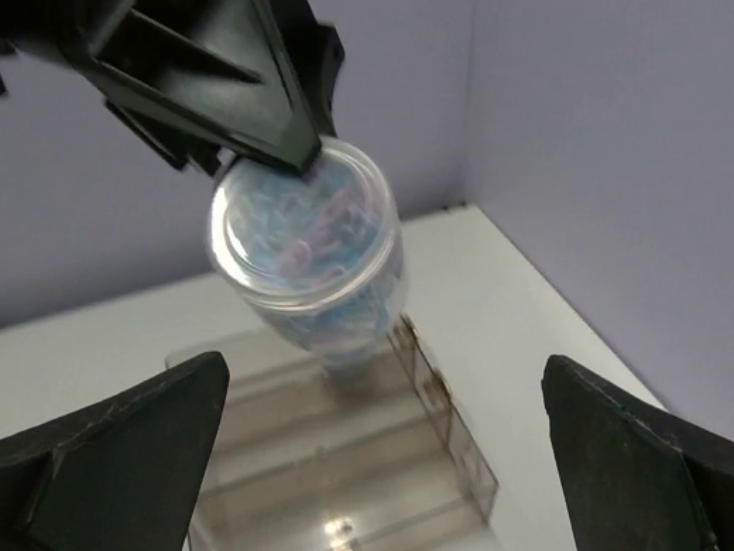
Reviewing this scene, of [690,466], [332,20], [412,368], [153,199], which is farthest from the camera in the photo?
[153,199]

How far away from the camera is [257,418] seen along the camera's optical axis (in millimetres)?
539

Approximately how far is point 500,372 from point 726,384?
205 mm

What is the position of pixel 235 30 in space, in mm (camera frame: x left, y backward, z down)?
(45, -194, -83)

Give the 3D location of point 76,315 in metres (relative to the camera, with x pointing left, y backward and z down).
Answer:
(0.338, -0.665, 0.047)

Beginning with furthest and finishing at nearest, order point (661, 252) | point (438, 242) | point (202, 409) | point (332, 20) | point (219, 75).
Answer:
point (438, 242)
point (332, 20)
point (661, 252)
point (219, 75)
point (202, 409)

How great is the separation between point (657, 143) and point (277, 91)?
388mm

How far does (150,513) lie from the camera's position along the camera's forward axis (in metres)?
0.108

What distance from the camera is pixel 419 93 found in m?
0.716

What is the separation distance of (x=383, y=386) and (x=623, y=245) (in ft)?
0.900

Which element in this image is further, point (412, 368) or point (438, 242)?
point (438, 242)

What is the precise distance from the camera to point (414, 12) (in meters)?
0.650

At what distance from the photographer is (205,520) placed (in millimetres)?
465

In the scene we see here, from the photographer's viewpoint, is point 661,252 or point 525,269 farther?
point 525,269

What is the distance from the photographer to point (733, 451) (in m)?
0.079

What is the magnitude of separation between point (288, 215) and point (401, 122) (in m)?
0.589

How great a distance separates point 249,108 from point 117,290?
2.013 ft

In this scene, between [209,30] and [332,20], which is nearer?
[209,30]

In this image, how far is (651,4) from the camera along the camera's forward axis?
426 mm

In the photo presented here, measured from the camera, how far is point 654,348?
51.8 centimetres

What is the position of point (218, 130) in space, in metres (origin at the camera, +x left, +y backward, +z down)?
(0.047, -0.181, -0.046)

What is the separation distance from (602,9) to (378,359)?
38.9 cm

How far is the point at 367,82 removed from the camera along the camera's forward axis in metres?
0.681
